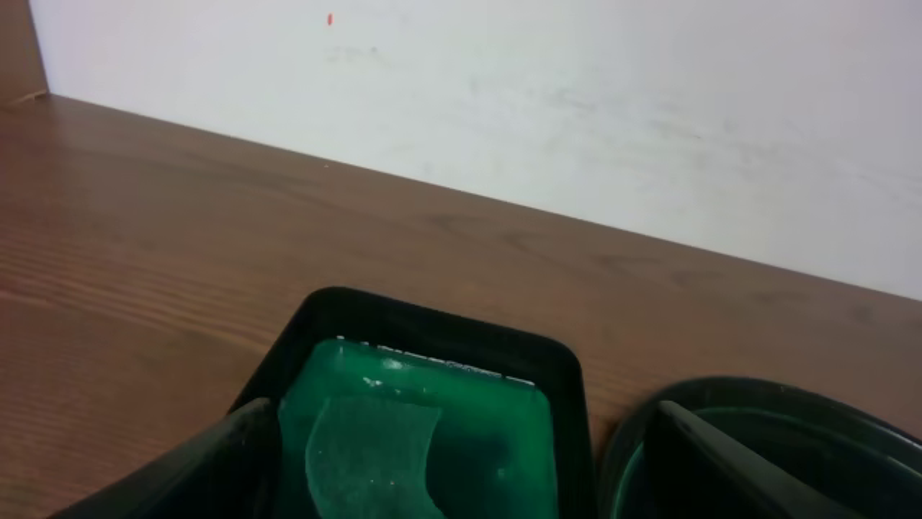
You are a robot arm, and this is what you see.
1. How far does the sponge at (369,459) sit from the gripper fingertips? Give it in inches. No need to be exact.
Approx. 6in
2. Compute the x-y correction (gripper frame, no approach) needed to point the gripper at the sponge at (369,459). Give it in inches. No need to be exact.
Left 2in, down 5in
